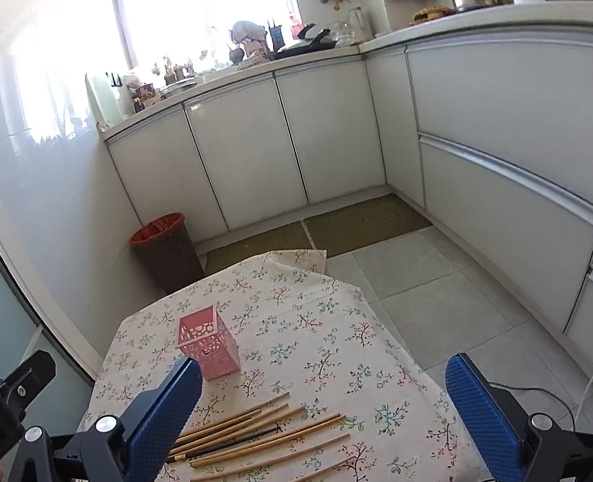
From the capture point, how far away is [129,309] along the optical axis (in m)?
1.02

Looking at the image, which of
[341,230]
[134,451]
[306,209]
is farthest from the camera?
[306,209]

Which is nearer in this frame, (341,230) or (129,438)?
(129,438)

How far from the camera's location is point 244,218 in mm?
1438

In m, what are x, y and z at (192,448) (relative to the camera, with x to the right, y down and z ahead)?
(-0.165, 0.303, 0.359)

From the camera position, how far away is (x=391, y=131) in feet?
3.88

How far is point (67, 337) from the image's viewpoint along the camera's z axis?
1.713 ft

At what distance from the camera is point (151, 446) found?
67mm

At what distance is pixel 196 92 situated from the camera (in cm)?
112.1

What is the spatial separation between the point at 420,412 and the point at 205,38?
2054 millimetres

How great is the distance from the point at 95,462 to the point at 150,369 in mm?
587

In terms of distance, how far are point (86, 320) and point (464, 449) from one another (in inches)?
38.65

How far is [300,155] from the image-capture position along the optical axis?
1336 millimetres

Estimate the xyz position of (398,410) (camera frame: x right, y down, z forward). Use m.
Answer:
(0.131, 0.221, 0.337)

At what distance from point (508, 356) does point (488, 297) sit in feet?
0.75

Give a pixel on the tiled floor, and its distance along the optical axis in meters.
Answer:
(429, 285), 0.885 meters

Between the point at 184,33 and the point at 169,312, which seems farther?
the point at 184,33

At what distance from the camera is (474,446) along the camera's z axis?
0.835 feet
